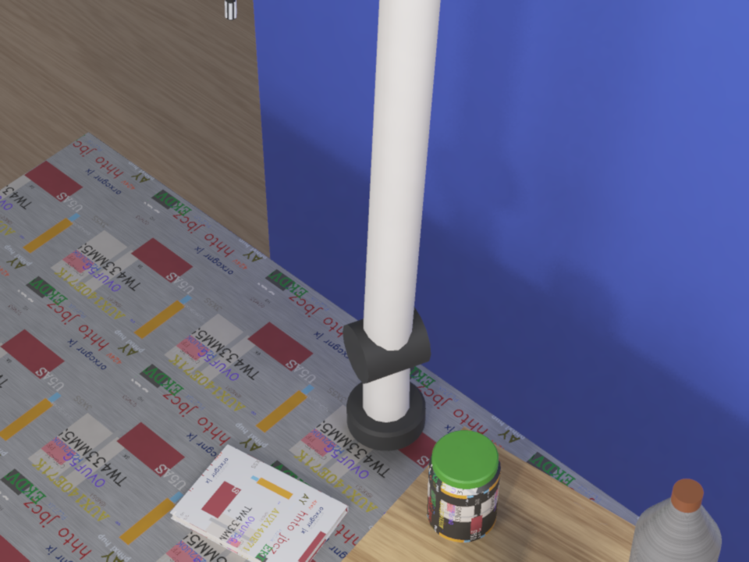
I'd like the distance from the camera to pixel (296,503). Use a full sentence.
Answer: The z-distance from the camera to pixel (296,503) is 6.8 ft.
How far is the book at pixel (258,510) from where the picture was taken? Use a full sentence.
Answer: The camera is separated from the book at pixel (258,510) by 6.7 ft.
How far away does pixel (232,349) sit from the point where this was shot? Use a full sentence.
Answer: The distance between the lens and pixel (232,349) is 7.4 ft.
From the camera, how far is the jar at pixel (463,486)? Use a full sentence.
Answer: From the viewpoint of this photo, the jar at pixel (463,486) is 6.4 ft away.
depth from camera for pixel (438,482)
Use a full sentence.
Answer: Relative to the camera, pixel (438,482) sits at a depth of 6.5 ft.
